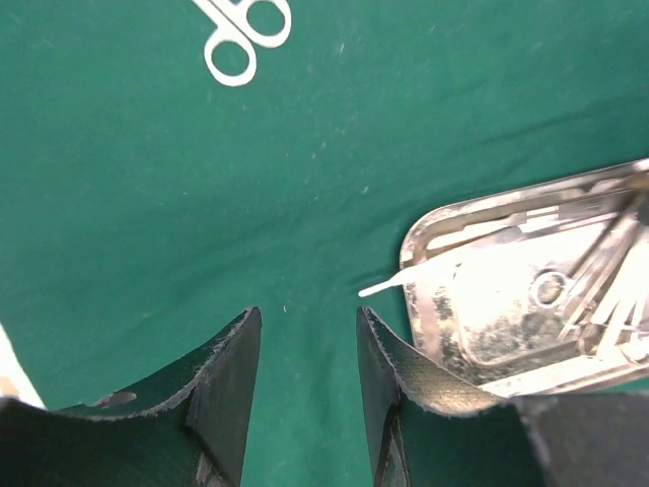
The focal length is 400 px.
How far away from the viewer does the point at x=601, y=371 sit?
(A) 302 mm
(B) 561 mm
A
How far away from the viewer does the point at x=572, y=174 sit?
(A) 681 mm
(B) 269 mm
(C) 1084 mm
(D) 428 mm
B
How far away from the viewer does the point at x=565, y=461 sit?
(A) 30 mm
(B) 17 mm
A
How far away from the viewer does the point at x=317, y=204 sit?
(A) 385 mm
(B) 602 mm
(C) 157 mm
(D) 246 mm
D
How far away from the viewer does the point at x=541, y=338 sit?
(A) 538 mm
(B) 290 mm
B
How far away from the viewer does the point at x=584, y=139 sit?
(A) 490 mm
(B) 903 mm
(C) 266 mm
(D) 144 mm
C
